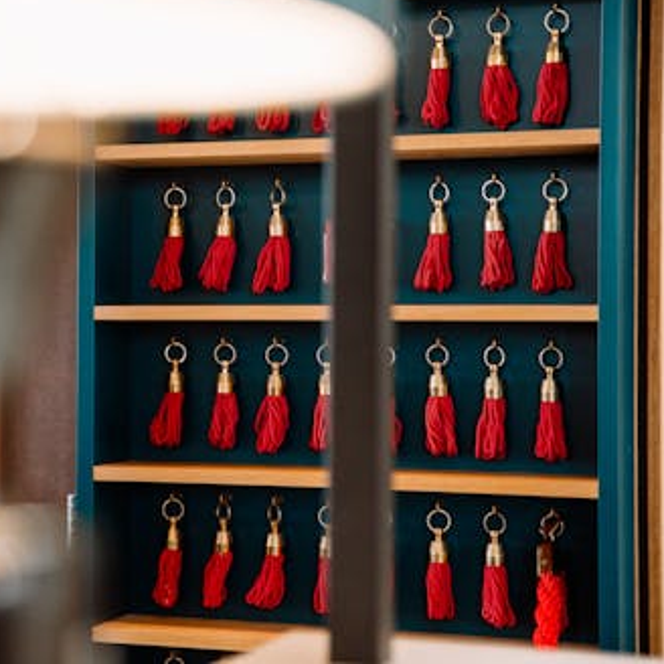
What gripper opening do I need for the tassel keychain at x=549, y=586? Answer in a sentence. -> That'd be about 0.1 ft.
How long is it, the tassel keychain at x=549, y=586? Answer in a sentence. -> It comes to about 0.5 ft.
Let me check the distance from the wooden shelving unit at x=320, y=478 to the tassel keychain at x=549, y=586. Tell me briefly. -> Estimated: 1.0 ft.
